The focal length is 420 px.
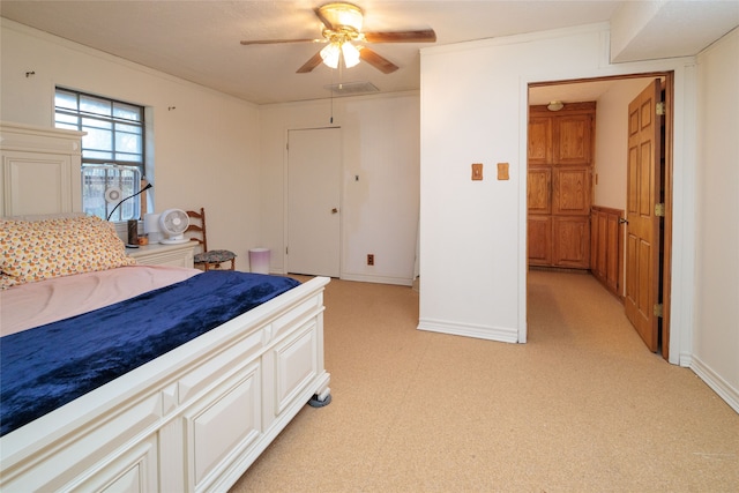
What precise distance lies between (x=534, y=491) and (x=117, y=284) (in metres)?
2.03

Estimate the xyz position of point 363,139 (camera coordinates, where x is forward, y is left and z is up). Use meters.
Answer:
(5.22, 0.08, 1.34)

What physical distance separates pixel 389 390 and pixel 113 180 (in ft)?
10.3

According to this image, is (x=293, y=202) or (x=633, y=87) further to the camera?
(x=293, y=202)

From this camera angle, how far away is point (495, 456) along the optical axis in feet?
6.02

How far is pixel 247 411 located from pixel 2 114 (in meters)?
2.86

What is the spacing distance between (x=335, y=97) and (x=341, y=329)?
3065 mm

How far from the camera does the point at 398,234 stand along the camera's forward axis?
5141mm

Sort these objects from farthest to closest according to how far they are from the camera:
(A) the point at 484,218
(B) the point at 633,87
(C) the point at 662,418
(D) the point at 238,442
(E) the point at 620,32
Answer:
(B) the point at 633,87
(A) the point at 484,218
(E) the point at 620,32
(C) the point at 662,418
(D) the point at 238,442

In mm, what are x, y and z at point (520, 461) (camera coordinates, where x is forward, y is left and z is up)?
(1803, -649, -926)

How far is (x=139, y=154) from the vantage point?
13.3ft

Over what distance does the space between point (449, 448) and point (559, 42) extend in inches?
110

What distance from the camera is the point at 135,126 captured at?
400 cm

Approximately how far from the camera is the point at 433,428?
2.04 m

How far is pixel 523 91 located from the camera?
3113 mm

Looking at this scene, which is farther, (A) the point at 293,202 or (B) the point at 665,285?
(A) the point at 293,202

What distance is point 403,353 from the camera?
118 inches

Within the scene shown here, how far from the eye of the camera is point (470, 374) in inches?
105

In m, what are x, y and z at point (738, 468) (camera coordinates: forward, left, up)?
(1.74, -1.53, -0.92)

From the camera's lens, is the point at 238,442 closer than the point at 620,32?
Yes

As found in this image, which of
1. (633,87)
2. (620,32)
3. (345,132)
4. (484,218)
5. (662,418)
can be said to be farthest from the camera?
(345,132)

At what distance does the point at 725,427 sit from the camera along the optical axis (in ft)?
6.68

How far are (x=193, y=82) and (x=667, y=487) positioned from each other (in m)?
4.96
